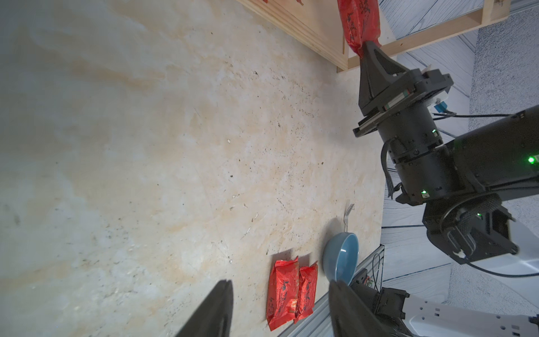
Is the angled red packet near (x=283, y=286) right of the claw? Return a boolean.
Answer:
True
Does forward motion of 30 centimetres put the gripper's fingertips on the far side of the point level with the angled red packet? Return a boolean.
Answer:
True
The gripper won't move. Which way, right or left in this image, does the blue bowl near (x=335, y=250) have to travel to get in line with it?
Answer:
left
